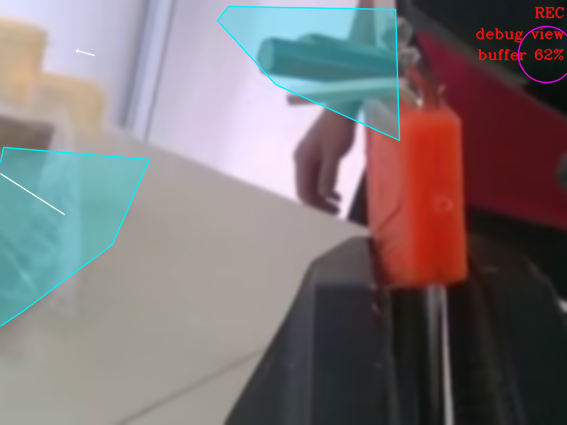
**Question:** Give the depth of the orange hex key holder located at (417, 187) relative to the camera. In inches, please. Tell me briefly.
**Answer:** It's 3.1 in away.

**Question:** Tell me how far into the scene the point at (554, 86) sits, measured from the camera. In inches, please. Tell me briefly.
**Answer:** The point at (554, 86) sits about 4.6 in away.

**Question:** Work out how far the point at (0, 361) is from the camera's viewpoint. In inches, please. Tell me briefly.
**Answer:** About 13.0 in.

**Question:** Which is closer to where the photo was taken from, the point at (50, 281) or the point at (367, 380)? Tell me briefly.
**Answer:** The point at (367, 380) is closest.

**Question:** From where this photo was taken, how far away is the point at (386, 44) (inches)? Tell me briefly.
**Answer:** Its depth is about 3.5 in.

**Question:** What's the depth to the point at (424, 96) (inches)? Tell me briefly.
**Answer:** It's roughly 3.2 in from the lens.

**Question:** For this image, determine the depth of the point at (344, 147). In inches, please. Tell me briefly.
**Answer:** About 31.9 in.

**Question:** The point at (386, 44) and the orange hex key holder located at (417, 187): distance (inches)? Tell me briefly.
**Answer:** They're about 0.8 in apart.

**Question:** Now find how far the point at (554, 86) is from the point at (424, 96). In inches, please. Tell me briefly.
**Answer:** They're about 1.8 in apart.

